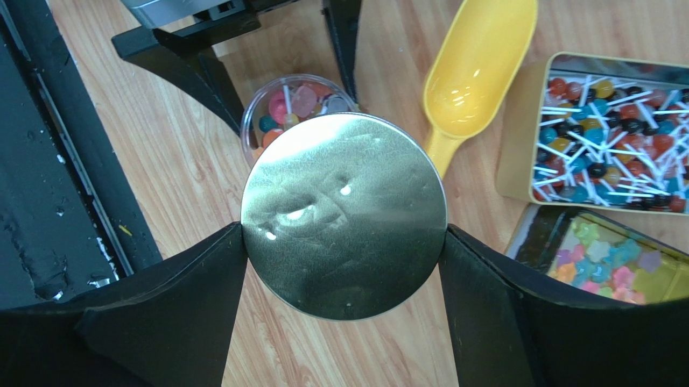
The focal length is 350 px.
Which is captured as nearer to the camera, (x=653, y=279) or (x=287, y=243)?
(x=287, y=243)

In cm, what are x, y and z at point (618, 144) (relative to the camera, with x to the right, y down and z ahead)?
(24.0, -4.1, 29.6)

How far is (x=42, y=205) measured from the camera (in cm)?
27.9

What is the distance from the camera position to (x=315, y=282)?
136 mm

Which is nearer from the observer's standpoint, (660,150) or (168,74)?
(168,74)

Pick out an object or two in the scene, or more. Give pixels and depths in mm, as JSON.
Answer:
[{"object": "metal lid", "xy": [344, 194], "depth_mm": 131}, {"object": "beige tin", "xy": [518, 145], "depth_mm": 278}, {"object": "yellow scoop", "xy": [482, 65], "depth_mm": 268}]

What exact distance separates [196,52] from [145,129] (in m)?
0.100

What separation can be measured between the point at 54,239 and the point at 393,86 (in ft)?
1.014

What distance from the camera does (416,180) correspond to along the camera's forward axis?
12.9 cm

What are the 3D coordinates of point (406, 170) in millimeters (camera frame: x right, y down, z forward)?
(25, -8, 128)

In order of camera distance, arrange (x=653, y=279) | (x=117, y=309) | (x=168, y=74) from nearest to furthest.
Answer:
1. (x=117, y=309)
2. (x=168, y=74)
3. (x=653, y=279)

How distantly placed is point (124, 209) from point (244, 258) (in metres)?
0.222

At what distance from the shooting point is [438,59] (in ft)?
0.824

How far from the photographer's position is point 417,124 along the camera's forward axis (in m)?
0.299

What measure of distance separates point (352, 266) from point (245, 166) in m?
0.185

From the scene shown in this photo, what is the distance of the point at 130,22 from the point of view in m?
0.270

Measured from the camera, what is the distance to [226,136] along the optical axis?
0.287m

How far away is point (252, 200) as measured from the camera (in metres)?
0.135
